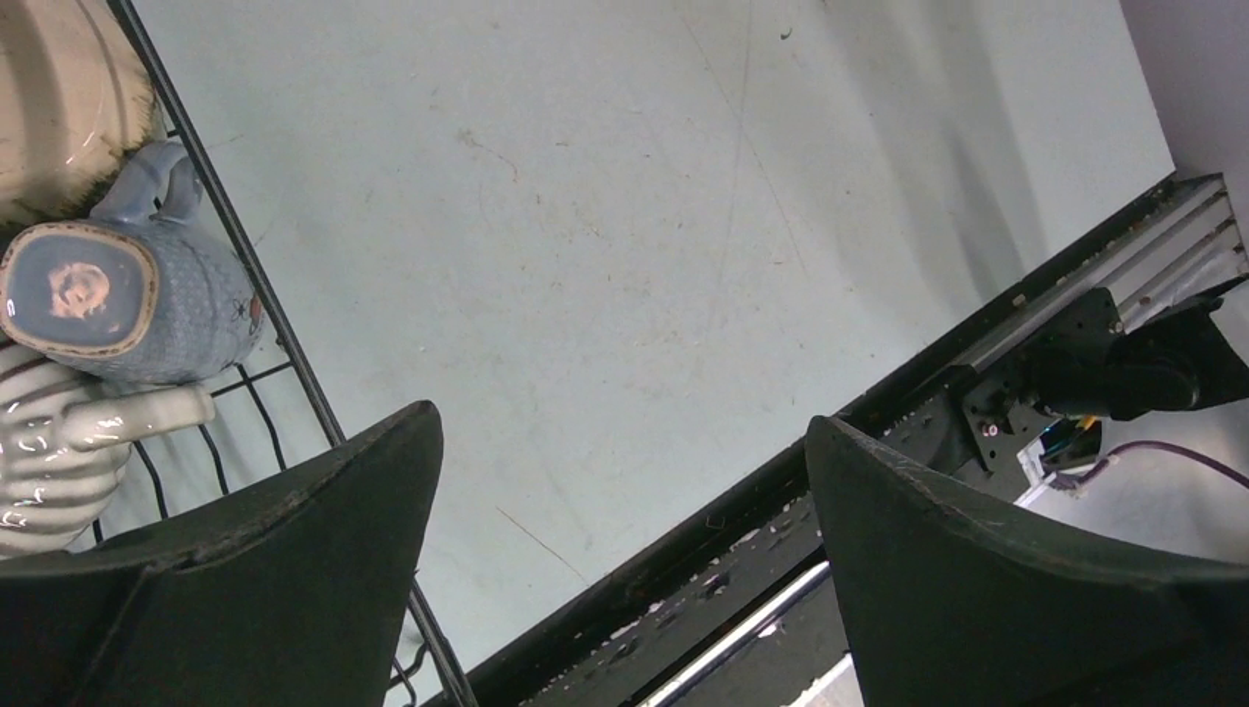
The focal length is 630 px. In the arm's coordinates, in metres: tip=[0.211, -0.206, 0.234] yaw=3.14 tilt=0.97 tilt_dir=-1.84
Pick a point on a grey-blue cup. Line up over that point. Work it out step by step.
Grey-blue cup: at (127, 295)
Going straight down, the gripper lands at: (482, 404)
Offset right in the image ≈ -0.133 m
Offset up in the image ≈ 0.042 m
Image right, in the arm's axes = (cos(yaw), sin(yaw)) = (cos(3.14), sin(3.14)) = (-1.000, 0.002)
Image up, in the arm's axes = (-sin(yaw), cos(yaw)) = (-0.002, -1.000)
Move = offset right * image right + offset up * image up = -0.133 * (-1.000, 0.002) + 0.042 * (-0.002, -1.000) = (0.133, -0.042) m
Target = tip + move = (0.211, -0.206) + (0.133, -0.042) = (0.344, -0.248) m
Length of the move = sqrt(0.133^2 + (-0.042)^2) = 0.139 m
Lined up before the move (within 0.02 m)? 0.139 >= 0.02, so no
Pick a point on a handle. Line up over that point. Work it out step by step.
Handle: at (115, 420)
Going straight down, the gripper lands at: (482, 404)
Offset right in the image ≈ -0.146 m
Offset up in the image ≈ -0.001 m
Image right, in the arm's axes = (cos(yaw), sin(yaw)) = (cos(3.14), sin(3.14)) = (-1.000, 0.002)
Image up, in the arm's axes = (-sin(yaw), cos(yaw)) = (-0.002, -1.000)
Move = offset right * image right + offset up * image up = -0.146 * (-1.000, 0.002) + (-0.001) * (-0.002, -1.000) = (0.146, 0.001) m
Target = tip + move = (0.211, -0.206) + (0.146, 0.001) = (0.357, -0.205) m
Length of the move = sqrt(0.146^2 + 0.001^2) = 0.146 m
Lined up before the move (within 0.02 m)? 0.146 >= 0.02, so no
